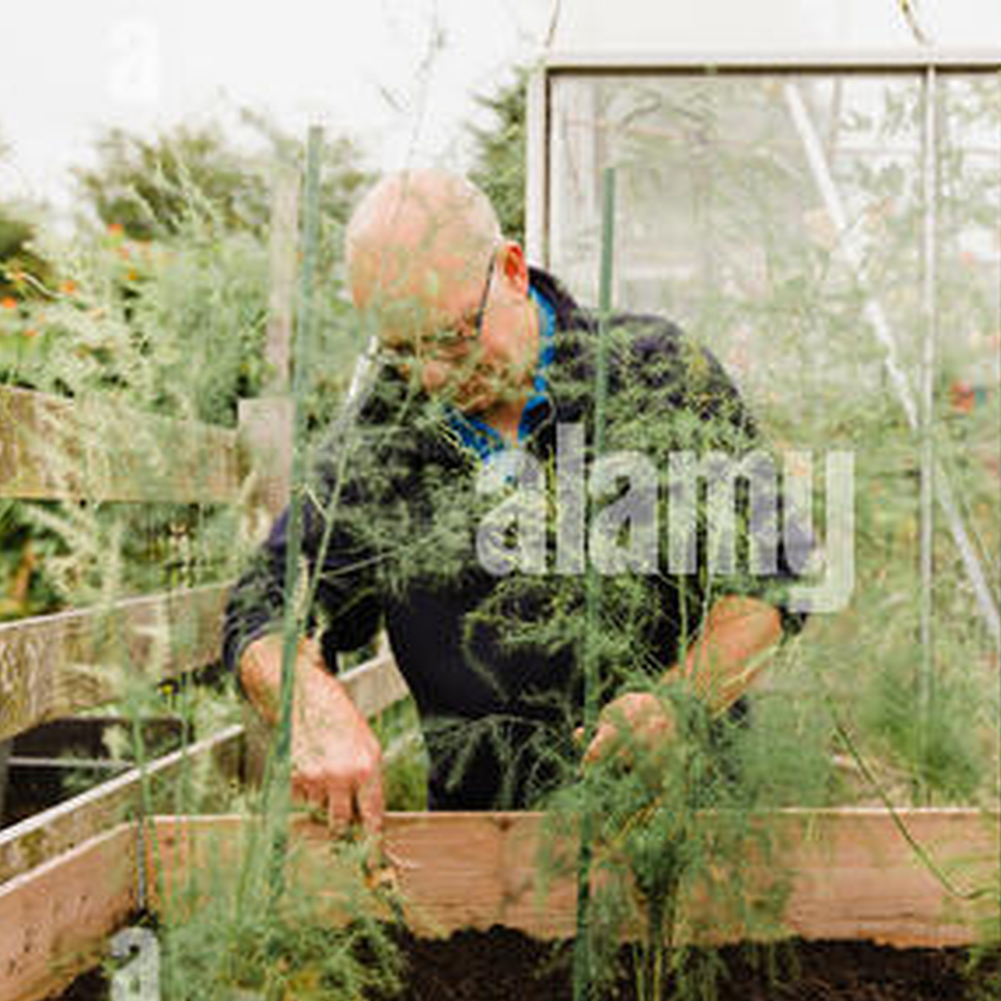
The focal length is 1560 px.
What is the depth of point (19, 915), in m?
2.05
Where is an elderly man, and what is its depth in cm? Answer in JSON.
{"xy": [421, 523], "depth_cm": 226.9}
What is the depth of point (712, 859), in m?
2.11
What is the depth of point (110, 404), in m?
2.02
